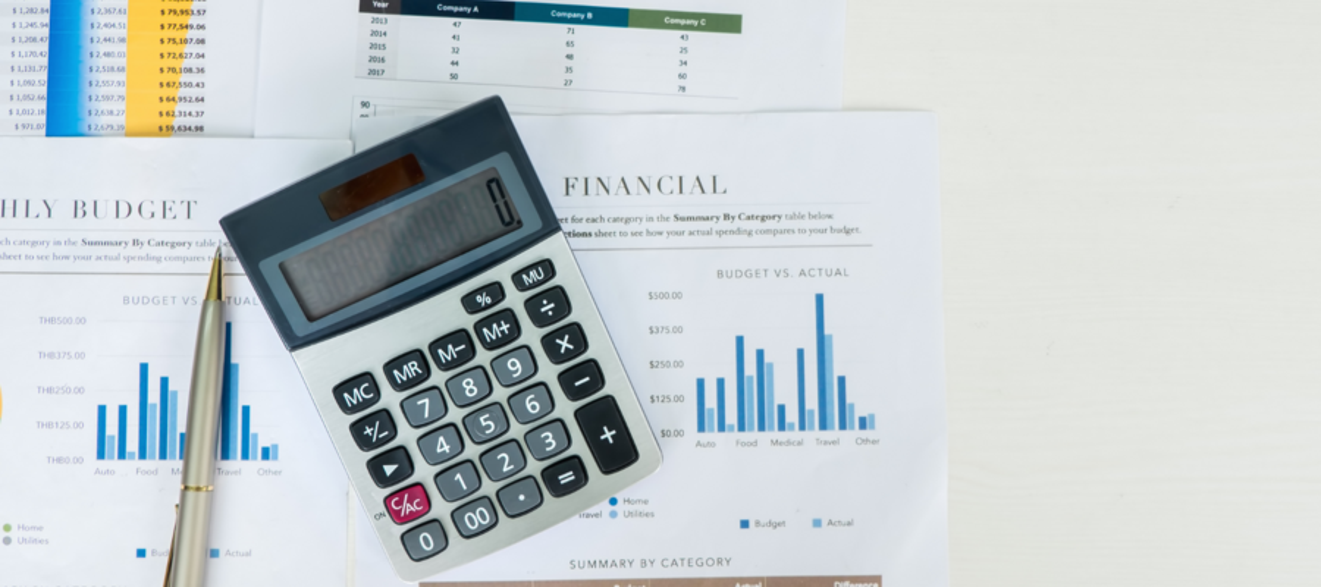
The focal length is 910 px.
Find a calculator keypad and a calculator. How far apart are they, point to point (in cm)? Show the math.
Calculator keypad: at (486, 416), depth ≈ 30.6 cm
Calculator: at (445, 339), depth ≈ 30.5 cm
Offset in the image plane ≈ 2.9 cm
Depth offset = 30.6 − 30.5 = 0.1 cm
Straight-line distance = √(offset in the image plane² + depth offset²) = √(2.9² + 0.1²) = 2.9 cm
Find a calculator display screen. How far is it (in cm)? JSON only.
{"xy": [401, 244], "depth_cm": 30.6}
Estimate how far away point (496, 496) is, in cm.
30.6
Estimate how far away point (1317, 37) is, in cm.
34.6
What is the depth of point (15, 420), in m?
0.331
